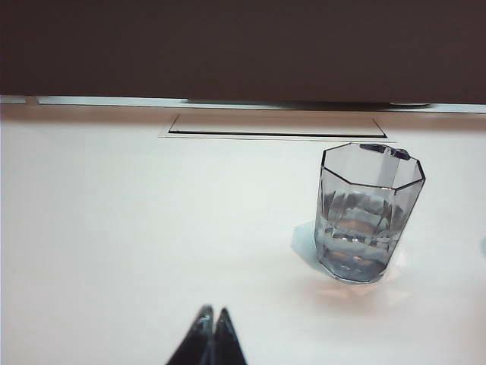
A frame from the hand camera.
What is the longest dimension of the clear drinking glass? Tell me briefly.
Maybe 12.5 cm.
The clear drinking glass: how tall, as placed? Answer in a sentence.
It's 10.3 cm tall.
